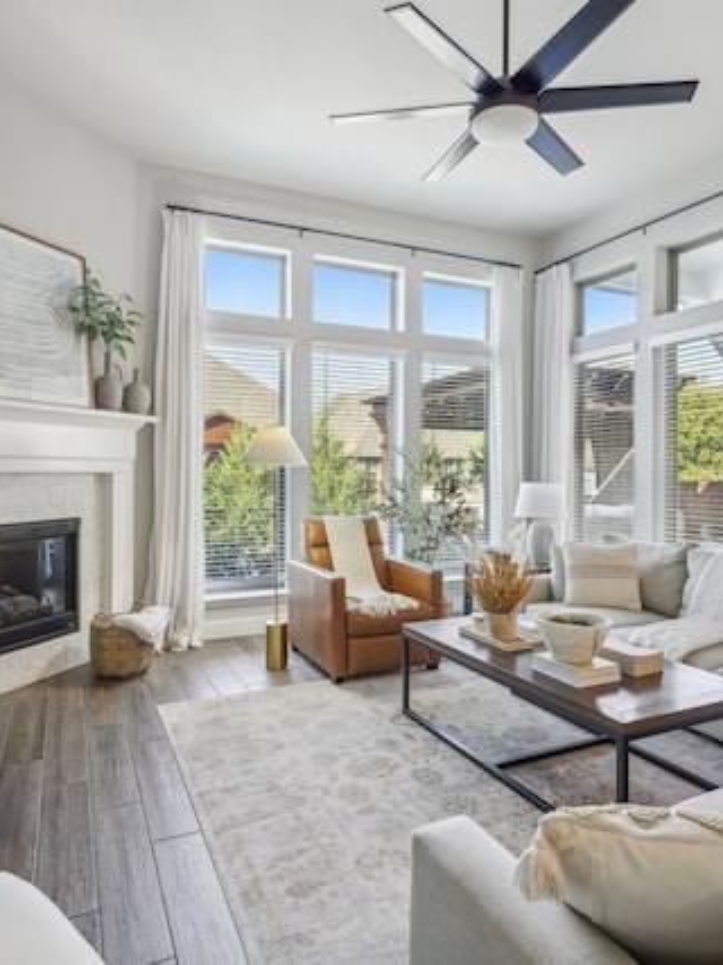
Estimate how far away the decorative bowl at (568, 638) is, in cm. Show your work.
Endpoints: (537, 628), (610, 628)
True size ≈ 27.2 cm
Size in the image = 610 − 537 = 73 px
Focal length ≈ 660 px
Distance = focal length × true size / size in the image = 660 × 27.2 / 73 = 245.9 cm
